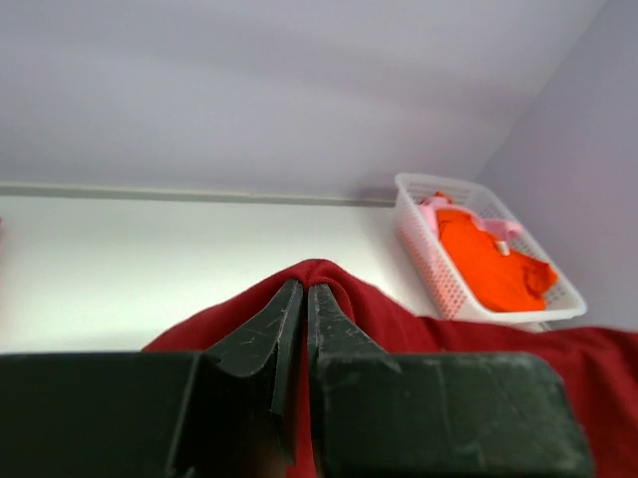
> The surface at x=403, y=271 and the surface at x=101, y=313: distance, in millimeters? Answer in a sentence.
The direct distance between the surface at x=403, y=271 and the surface at x=101, y=313 works out to 492 millimeters.
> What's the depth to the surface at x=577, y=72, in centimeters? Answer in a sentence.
The z-distance from the camera to the surface at x=577, y=72 is 74.1 centimeters.
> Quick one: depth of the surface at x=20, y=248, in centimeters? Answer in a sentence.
Along the camera's viewing axis, the surface at x=20, y=248 is 49.0 centimeters out.
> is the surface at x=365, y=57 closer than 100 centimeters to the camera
Yes.
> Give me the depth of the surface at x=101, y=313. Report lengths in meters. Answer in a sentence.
The surface at x=101, y=313 has a depth from the camera of 0.468 meters.
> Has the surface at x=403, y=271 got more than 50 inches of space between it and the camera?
No.
